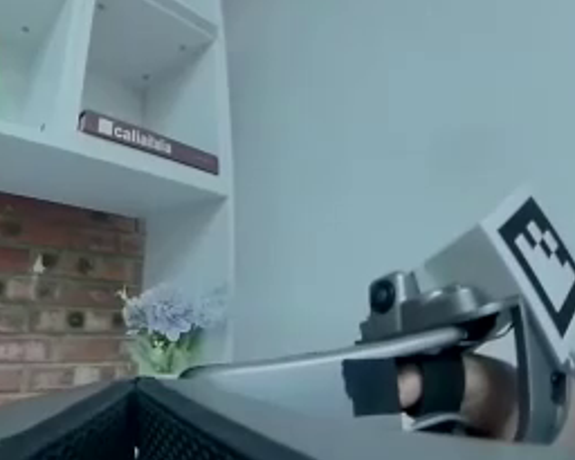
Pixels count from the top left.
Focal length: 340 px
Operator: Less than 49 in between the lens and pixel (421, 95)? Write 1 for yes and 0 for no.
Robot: 1
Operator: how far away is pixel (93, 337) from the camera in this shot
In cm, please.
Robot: 60.4 cm
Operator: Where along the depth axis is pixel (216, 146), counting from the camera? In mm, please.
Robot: 574 mm
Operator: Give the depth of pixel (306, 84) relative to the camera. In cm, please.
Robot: 92.6 cm
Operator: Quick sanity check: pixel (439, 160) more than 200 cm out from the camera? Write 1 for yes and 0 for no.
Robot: 0
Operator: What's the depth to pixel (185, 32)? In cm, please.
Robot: 57.4 cm
